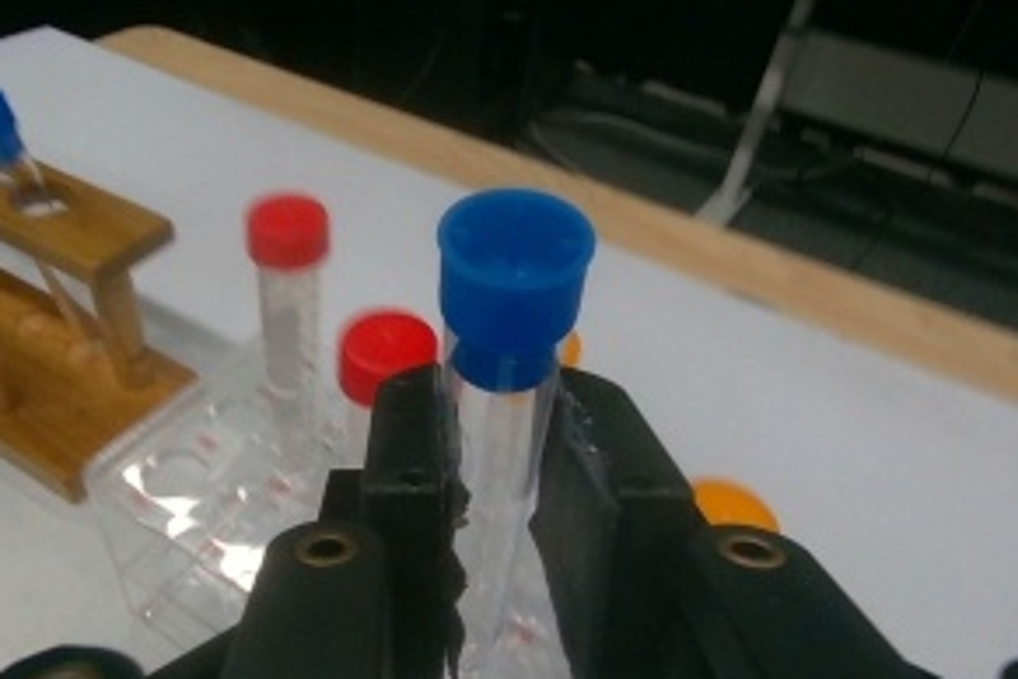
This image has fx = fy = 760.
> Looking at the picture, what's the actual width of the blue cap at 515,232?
approximately 1.2 centimeters
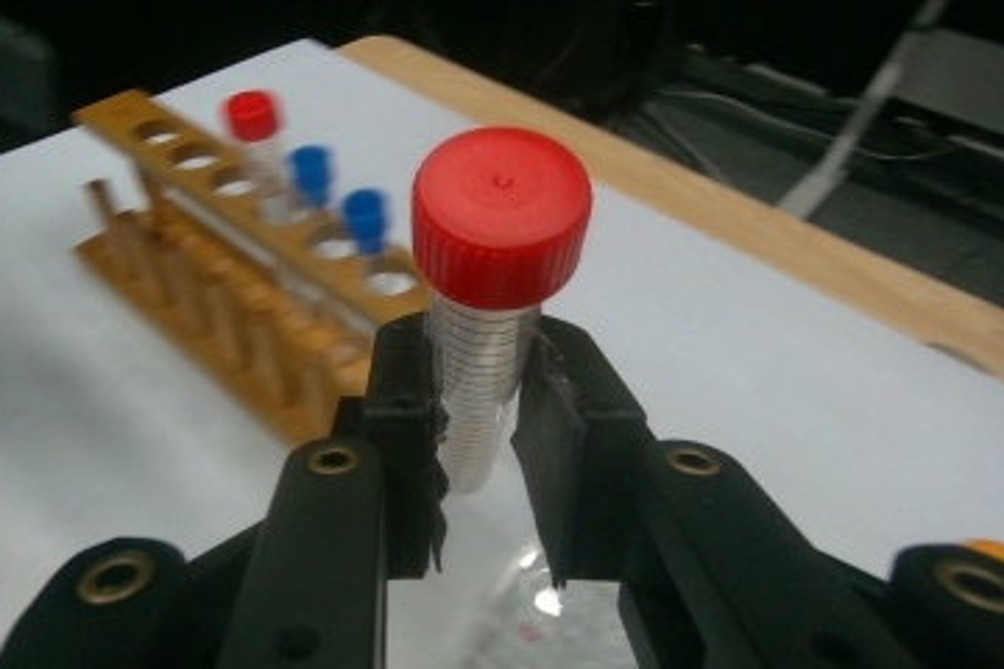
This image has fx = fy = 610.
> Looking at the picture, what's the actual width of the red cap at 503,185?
approximately 1.6 centimeters
